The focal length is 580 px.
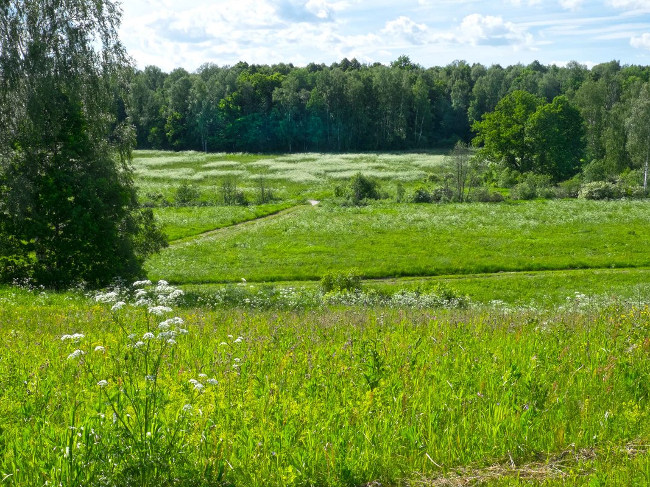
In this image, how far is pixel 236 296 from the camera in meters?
20.1

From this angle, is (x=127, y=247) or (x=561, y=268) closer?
(x=127, y=247)

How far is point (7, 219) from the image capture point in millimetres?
20566

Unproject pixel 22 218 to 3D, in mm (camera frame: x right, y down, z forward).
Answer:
(-10414, -849, 20022)

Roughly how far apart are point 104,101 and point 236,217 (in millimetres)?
22289

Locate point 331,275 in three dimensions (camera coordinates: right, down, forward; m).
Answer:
(0.28, 1.34, 24.17)

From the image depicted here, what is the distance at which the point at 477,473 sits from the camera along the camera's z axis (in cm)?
468

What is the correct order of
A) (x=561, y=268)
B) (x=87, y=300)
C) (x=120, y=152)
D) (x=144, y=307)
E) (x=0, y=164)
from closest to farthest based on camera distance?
(x=144, y=307) < (x=87, y=300) < (x=0, y=164) < (x=120, y=152) < (x=561, y=268)

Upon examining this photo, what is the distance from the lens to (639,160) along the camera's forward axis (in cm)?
6570

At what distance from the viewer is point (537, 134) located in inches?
2826

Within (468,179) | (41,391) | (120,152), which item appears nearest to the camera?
(41,391)

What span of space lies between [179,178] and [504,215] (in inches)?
1711

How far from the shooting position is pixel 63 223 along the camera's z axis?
68.0 ft

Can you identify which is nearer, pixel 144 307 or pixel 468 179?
pixel 144 307

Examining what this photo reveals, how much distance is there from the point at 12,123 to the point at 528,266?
24337 mm

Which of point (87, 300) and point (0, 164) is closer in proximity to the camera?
point (87, 300)

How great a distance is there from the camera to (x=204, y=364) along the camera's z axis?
22.3ft

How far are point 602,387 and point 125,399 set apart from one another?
4.80m

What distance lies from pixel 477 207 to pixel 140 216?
3342 centimetres

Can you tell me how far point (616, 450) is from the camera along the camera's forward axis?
4.85m

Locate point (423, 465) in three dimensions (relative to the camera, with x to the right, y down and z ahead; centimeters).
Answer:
(81, 182, 473)

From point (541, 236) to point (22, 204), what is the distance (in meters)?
30.3

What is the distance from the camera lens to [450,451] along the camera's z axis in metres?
4.90
